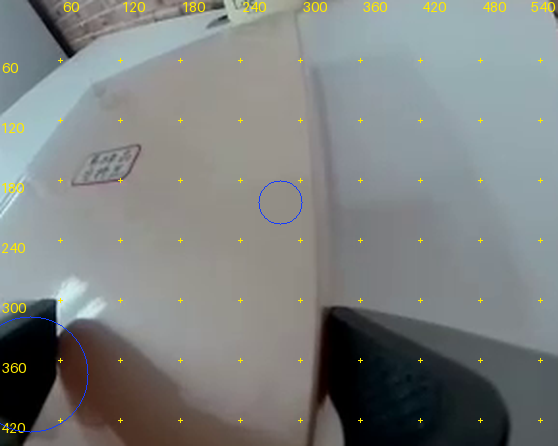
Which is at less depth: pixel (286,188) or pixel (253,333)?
pixel (253,333)
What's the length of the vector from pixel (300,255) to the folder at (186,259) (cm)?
4.0 cm
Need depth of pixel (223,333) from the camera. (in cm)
8.9 cm
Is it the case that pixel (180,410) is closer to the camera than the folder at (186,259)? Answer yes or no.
yes
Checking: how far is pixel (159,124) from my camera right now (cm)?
13.6 cm
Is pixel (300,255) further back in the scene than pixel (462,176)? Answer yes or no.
no
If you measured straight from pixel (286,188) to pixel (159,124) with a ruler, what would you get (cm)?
7.9 cm
